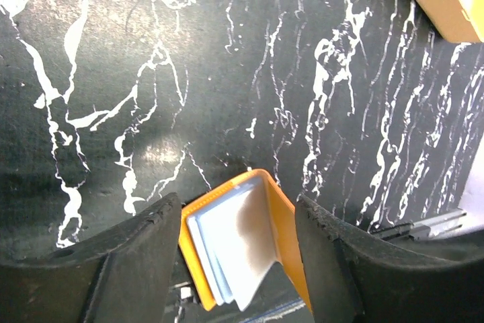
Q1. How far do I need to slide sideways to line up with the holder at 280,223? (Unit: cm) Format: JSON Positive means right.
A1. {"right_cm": 3.3}

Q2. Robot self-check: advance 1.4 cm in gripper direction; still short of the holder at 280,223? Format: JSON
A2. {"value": true}

